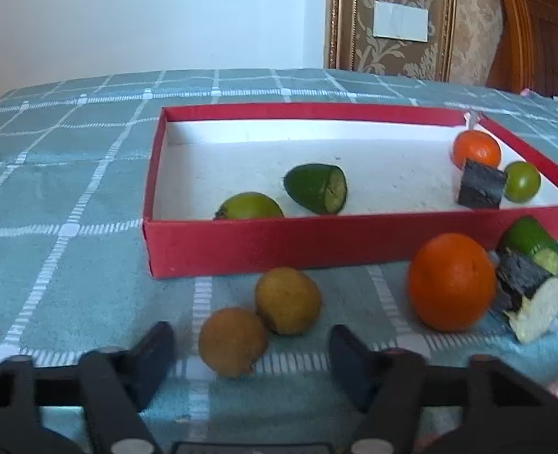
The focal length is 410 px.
The camera's distance to the point at x=260, y=345 comes out to 5.8 inches.
The distance between the lens and the point at x=31, y=140 is 13.9 inches.
The point at x=92, y=219 has a depth from the camera of 9.4 inches.
The depth of the point at x=194, y=120 is 13.1 inches.
